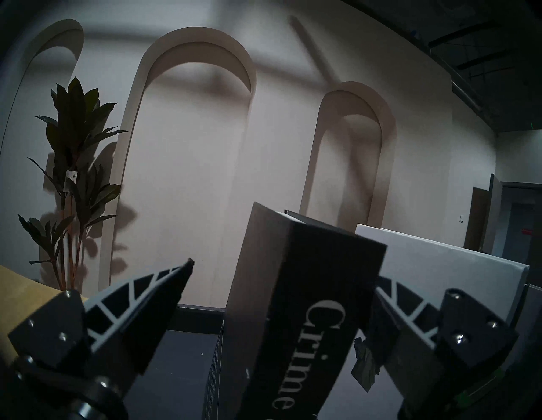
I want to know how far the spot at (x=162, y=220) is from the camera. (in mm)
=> The spot at (x=162, y=220) appears at a camera distance of 1473mm.
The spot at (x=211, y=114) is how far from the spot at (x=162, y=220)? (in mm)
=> The 3D distance between the spot at (x=162, y=220) and the spot at (x=211, y=114) comes to 868mm.
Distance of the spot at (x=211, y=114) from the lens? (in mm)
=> The spot at (x=211, y=114) lies at roughly 1487mm from the camera.
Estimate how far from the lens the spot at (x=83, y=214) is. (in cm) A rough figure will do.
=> In this image, the depth of the spot at (x=83, y=214) is roughly 108cm.
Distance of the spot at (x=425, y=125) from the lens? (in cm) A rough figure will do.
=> In camera coordinates, the spot at (x=425, y=125) has a depth of 177cm.
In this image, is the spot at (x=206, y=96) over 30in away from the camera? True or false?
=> true
